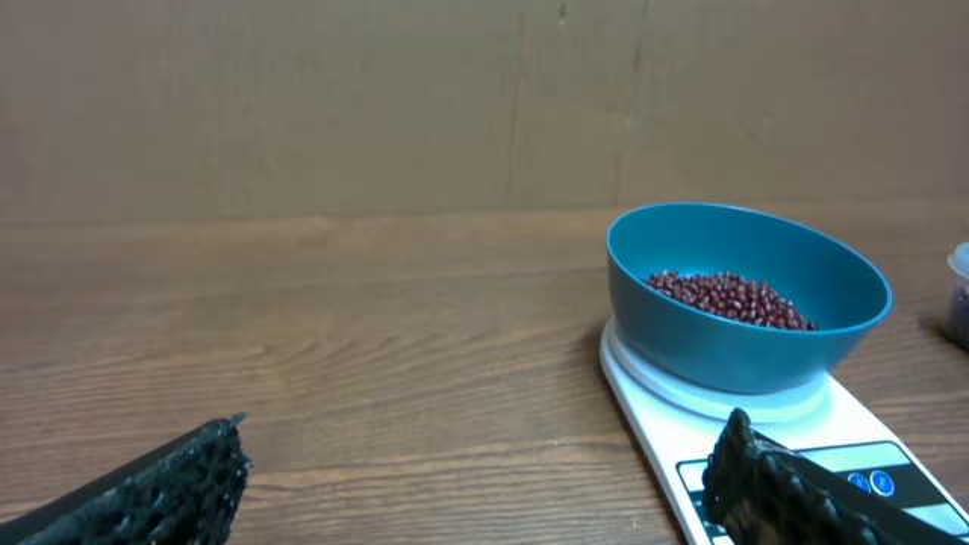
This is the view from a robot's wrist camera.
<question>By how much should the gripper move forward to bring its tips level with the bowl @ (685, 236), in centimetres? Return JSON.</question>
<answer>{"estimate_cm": 29.5}</answer>
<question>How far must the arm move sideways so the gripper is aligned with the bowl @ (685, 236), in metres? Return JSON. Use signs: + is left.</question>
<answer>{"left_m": -0.159}</answer>
